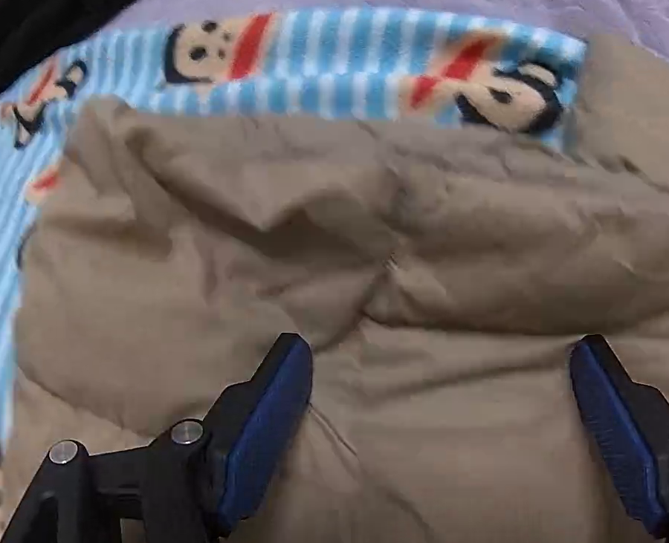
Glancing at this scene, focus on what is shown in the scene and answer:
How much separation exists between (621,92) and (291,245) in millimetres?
123

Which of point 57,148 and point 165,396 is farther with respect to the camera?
point 57,148

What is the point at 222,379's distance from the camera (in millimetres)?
118

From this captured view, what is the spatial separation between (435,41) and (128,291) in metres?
0.173

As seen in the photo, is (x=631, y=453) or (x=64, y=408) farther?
(x=64, y=408)

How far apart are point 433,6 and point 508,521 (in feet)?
0.854

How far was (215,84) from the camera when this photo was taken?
208 millimetres

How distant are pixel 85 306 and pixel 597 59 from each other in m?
0.197

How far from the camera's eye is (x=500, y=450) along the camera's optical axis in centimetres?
9.6

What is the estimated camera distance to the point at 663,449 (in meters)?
0.060

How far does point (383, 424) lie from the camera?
0.107m

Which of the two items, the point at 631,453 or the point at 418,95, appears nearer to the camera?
the point at 631,453

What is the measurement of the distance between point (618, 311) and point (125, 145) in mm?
155

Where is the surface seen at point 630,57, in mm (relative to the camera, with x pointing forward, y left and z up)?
(132, -109, 80)

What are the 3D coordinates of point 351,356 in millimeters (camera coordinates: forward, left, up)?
(117, -4, -22)

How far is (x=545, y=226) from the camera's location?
10.1 centimetres

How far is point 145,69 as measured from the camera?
0.769ft

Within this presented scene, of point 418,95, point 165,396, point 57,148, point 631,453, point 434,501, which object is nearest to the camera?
point 631,453

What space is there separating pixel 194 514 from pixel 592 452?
8.6 centimetres

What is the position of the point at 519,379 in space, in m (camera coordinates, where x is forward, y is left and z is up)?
(0.105, -0.044, -0.028)

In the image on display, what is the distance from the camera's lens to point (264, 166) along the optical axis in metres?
0.127

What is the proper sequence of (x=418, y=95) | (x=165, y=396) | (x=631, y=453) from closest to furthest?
(x=631, y=453) < (x=165, y=396) < (x=418, y=95)

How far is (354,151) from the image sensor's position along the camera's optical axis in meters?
0.127
